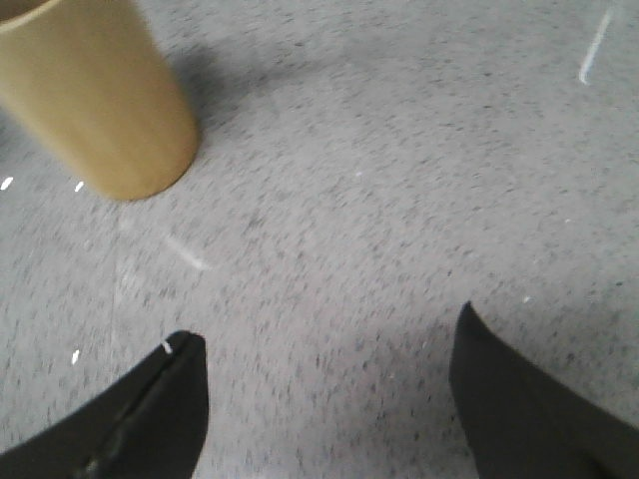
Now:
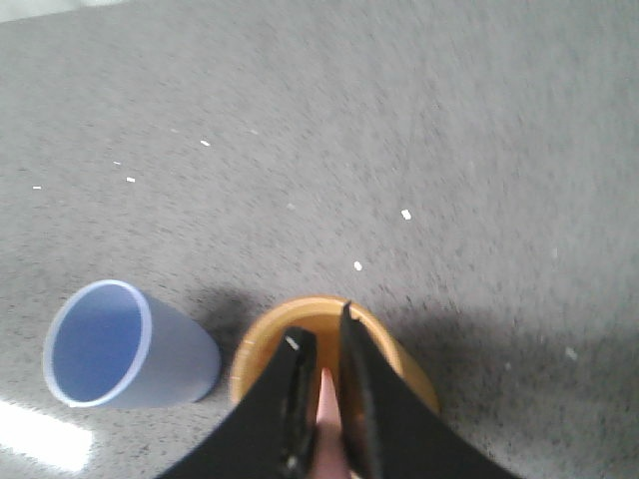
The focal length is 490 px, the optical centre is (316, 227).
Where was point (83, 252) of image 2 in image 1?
out of view
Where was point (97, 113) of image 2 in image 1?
out of view
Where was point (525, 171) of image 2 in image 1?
out of view
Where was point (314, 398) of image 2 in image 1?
on the gripper
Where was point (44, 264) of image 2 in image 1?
out of view
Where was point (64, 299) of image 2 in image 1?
out of view
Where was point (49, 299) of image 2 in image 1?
out of view
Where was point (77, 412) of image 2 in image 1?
out of view
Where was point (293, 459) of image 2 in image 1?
on the gripper
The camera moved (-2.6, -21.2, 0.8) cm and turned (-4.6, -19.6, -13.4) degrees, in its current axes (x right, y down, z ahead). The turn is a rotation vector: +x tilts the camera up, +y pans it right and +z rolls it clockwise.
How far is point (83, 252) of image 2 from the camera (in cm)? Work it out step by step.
In image 1: out of view, so can't triangulate
Estimated depth ≈ 49.1 cm
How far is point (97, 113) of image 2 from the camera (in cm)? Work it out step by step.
In image 1: out of view, so can't triangulate
Estimated depth ≈ 57.4 cm
